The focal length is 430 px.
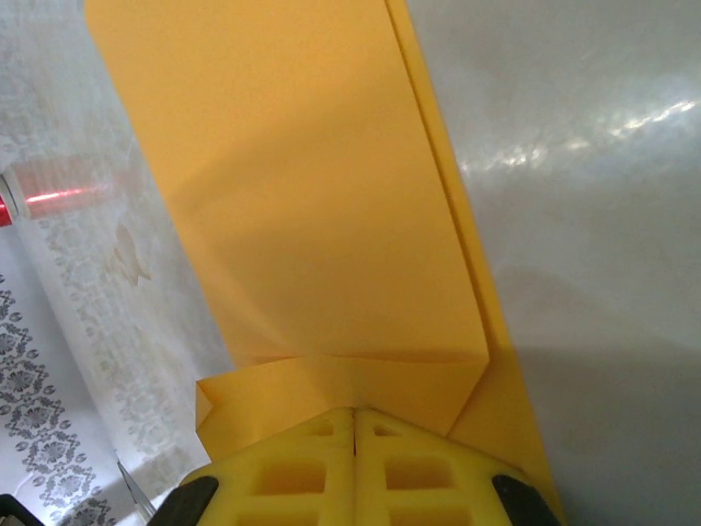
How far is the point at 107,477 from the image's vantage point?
67.3cm

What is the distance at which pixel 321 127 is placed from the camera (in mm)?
70

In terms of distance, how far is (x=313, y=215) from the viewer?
8.0 centimetres

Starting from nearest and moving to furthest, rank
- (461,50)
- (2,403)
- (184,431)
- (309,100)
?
(461,50) < (309,100) < (184,431) < (2,403)

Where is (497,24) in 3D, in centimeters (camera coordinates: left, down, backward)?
(-1.6, -2.6, -4.6)

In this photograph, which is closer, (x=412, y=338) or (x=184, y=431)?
(x=412, y=338)

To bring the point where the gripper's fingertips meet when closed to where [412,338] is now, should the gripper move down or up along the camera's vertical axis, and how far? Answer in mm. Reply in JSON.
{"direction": "up", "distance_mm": 24}

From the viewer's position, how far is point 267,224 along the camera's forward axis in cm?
9.3

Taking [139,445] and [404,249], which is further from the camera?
[139,445]

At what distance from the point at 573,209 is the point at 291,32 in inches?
1.98

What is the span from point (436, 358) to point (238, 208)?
5.8 centimetres

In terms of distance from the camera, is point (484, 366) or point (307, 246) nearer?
point (484, 366)

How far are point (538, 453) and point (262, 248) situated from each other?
0.220ft

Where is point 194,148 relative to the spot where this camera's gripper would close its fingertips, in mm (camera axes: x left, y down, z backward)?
(39, -65, -13)

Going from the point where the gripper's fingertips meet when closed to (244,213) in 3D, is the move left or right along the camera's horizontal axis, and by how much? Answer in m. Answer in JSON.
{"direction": "left", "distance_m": 0.025}

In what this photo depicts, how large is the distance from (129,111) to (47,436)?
2.284 ft

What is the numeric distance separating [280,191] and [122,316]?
209 millimetres

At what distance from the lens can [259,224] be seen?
95mm

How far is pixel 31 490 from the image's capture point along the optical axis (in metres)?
0.61

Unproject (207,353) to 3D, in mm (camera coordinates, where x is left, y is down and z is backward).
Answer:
(52, 31, -156)

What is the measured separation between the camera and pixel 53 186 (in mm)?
274

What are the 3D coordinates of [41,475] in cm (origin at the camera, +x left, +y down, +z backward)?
(45.2, 30.3, -62.3)

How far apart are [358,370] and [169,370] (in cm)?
15.9

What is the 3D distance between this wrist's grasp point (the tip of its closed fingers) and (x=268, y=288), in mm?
38

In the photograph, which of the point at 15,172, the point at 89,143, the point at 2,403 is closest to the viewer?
the point at 89,143

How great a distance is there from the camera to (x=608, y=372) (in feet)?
0.16

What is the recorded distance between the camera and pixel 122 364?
31.7 centimetres
